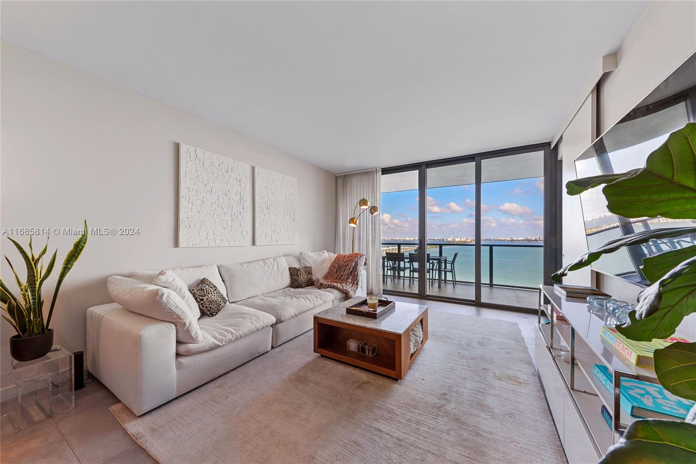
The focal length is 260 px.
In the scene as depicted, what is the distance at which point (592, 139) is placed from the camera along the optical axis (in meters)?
2.13

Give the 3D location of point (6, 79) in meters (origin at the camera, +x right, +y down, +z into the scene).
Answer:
(-2.41, -1.08, 1.82)

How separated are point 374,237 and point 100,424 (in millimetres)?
4086

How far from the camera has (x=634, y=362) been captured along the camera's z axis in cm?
100

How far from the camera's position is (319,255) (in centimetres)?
436

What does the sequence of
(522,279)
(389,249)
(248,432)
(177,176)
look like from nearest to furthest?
1. (248,432)
2. (177,176)
3. (522,279)
4. (389,249)

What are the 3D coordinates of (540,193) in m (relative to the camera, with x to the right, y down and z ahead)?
(2.82, -0.56, 3.77)

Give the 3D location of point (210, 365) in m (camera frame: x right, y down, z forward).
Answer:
(-1.06, 1.03, 1.98)

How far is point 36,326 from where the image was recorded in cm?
173

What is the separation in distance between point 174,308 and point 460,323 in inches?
122

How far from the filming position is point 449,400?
1797 millimetres

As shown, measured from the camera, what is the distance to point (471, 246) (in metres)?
4.32

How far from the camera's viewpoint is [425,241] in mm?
4633

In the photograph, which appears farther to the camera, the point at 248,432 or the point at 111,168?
the point at 111,168

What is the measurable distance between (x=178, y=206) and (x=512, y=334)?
13.0ft

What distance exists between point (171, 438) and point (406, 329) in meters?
1.66

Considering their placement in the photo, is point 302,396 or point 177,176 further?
point 177,176

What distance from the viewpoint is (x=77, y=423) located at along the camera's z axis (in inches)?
62.6

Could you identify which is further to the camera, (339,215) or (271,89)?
(339,215)

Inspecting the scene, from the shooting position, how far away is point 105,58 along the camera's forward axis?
79.6 inches

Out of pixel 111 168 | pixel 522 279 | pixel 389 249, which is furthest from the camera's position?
pixel 389 249

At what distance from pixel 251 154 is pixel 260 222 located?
0.97 meters

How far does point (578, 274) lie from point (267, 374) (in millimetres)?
3085
